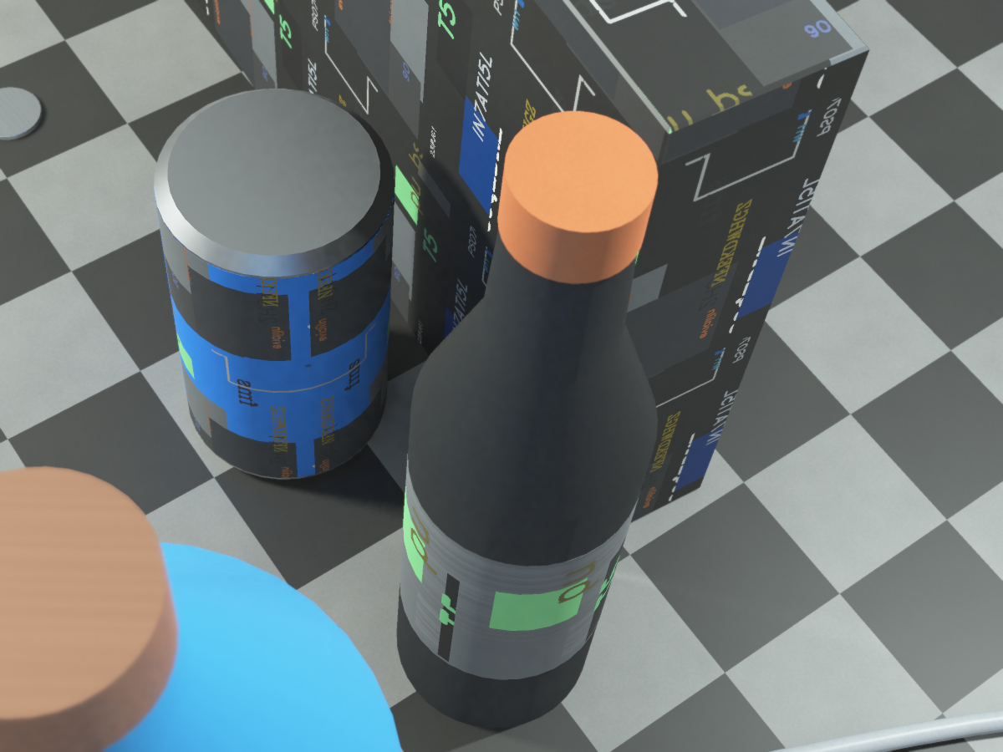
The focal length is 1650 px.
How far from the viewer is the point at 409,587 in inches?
18.00

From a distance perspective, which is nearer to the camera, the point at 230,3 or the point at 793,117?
the point at 793,117

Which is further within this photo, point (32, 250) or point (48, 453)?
point (32, 250)

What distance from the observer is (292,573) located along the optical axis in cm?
52.2

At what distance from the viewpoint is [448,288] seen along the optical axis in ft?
1.708

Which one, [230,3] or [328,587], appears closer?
[328,587]

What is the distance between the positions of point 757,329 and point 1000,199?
20.6 centimetres

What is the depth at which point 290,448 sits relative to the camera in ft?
1.697

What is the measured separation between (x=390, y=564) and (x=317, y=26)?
0.174m

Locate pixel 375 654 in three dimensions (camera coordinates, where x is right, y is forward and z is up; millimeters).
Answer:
(-39, 509, -86)

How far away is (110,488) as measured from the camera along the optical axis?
187 millimetres

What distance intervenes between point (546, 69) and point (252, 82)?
0.838 feet

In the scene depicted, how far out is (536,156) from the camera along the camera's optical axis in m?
0.321

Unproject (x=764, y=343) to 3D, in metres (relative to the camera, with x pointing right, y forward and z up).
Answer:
(0.093, 0.582, 0.011)

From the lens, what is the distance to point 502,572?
407 millimetres

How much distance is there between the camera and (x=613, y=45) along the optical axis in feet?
1.193

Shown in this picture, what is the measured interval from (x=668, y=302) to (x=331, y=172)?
0.102m

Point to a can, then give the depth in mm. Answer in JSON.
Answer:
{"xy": [279, 276], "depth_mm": 438}
